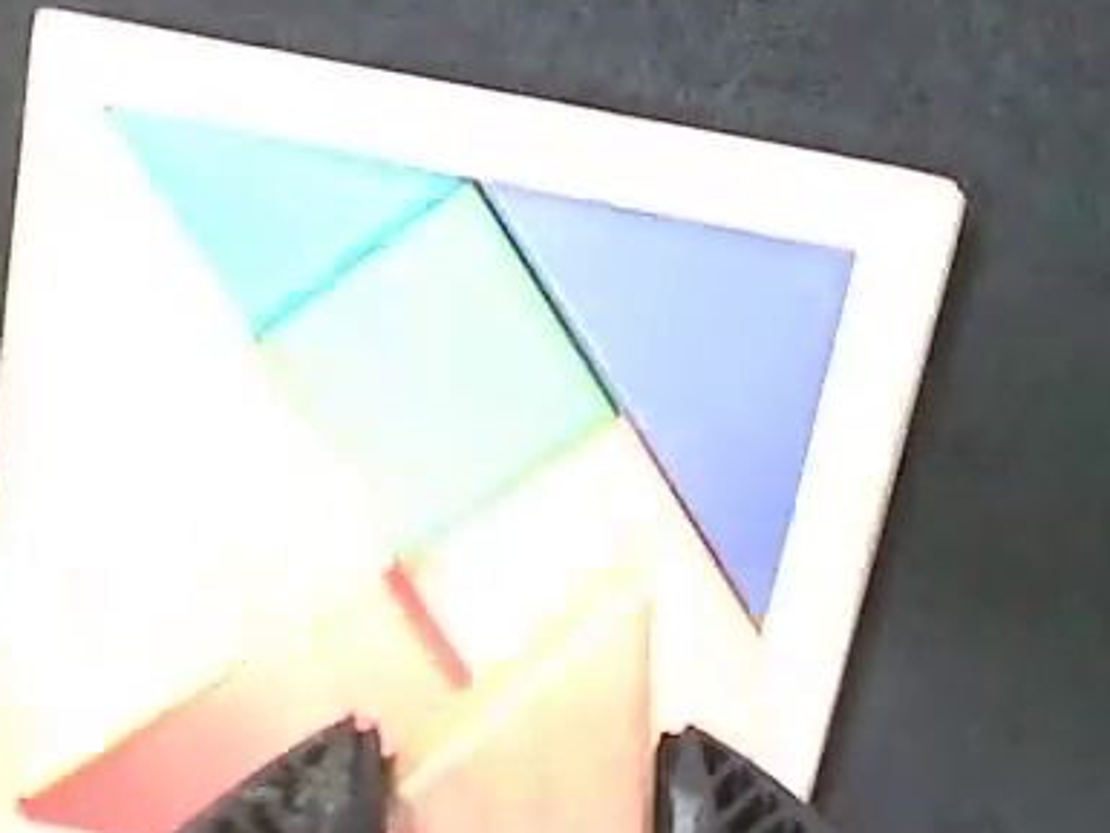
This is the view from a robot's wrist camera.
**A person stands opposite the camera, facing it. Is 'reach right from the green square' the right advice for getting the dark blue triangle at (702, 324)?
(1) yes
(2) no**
(2) no

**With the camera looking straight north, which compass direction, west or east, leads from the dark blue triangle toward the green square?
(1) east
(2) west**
(2) west

